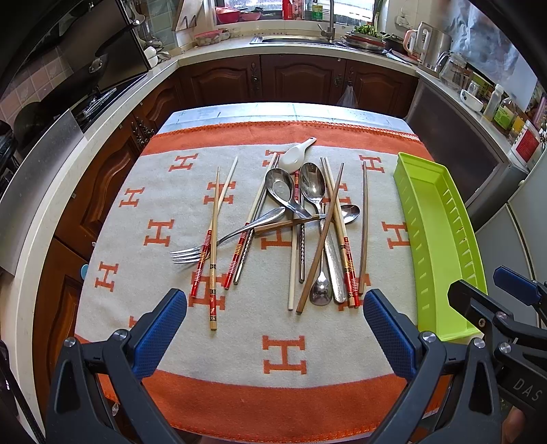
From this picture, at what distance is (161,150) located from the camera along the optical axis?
14.96 inches

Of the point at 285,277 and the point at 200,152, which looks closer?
the point at 285,277

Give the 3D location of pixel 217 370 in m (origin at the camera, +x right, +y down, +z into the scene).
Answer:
(-0.059, 0.150, 0.187)

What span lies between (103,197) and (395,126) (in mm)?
751

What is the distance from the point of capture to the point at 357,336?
0.202 meters

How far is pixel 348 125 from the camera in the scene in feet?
1.345

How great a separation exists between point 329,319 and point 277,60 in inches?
35.89

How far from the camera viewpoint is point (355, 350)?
0.194m

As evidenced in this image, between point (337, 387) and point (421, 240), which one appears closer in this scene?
point (337, 387)

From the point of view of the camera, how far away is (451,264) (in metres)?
0.235

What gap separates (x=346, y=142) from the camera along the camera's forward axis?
373mm

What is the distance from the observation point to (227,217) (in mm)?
286

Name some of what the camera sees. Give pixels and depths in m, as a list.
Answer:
- orange-and-cream cloth (283, 354): 0.197 m

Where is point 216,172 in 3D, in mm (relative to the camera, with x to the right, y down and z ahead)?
(-94, -100, 333)

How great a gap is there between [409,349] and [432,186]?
0.387 metres

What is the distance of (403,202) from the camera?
287mm

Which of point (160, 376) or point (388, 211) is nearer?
point (160, 376)

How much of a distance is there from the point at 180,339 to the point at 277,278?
138mm
